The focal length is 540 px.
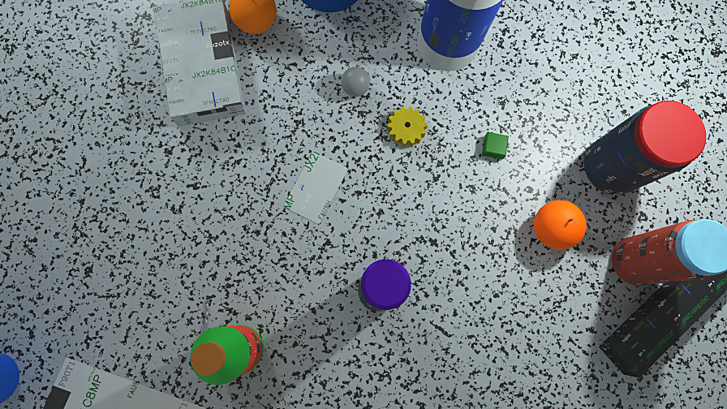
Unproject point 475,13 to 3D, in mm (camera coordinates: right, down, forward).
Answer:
(128, -219, 615)

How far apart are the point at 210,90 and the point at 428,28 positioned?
0.294m

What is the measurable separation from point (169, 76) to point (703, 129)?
64.9cm

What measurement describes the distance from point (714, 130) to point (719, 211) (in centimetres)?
11.7

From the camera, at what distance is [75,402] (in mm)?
651

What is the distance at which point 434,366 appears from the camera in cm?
67.5

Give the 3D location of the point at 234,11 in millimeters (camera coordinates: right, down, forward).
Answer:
(-172, -257, 714)

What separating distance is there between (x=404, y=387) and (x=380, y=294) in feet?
0.578

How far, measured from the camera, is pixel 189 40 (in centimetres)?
71.5

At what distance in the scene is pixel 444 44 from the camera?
0.692 m

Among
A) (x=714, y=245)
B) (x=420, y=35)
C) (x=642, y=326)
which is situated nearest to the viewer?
(x=714, y=245)

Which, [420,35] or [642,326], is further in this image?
[420,35]

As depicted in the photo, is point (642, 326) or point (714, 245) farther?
point (642, 326)

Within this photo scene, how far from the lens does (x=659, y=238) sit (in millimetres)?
605

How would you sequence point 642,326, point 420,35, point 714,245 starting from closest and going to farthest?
point 714,245 → point 642,326 → point 420,35

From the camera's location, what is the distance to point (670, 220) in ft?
2.381

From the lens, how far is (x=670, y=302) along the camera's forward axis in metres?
0.663

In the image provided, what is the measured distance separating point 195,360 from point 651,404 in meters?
0.557

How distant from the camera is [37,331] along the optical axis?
2.186 ft

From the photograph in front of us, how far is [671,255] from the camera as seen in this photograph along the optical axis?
1.899 feet

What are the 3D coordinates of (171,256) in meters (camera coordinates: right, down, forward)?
(-0.247, 0.066, 0.692)

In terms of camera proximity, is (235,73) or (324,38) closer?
(235,73)

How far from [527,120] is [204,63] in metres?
0.446
